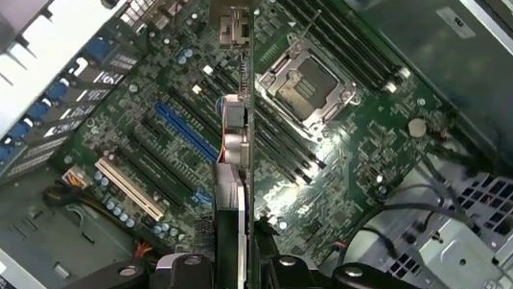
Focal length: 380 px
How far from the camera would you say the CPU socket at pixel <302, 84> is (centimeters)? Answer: Roughly 38.6 cm.
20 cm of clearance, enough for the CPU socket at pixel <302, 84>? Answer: Yes.
